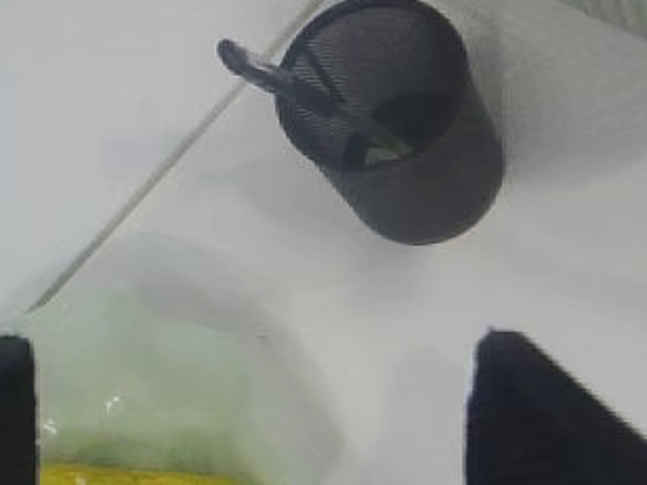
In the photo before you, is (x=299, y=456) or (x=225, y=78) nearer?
(x=299, y=456)

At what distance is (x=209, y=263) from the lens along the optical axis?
0.543 meters

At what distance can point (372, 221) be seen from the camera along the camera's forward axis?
1.633 feet

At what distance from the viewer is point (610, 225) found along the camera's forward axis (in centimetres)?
48.9

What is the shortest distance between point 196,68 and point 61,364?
18.4 cm

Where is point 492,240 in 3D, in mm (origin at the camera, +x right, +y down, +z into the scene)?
(80, -2, 502)

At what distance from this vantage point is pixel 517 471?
0.105 metres

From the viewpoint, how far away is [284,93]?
0.429 m

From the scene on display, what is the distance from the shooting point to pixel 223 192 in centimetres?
55.3

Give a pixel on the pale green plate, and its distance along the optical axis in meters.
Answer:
(190, 362), 0.489 meters

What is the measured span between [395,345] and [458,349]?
0.029 m

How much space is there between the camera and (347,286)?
51.7cm

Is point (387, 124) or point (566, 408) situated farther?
point (387, 124)

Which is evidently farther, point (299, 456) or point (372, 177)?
point (299, 456)

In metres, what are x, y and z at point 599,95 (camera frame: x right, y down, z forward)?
(0.133, -0.072, 0.509)

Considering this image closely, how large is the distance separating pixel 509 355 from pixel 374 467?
1.253 ft

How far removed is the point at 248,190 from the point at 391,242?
0.278ft

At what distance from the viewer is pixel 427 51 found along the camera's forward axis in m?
0.470
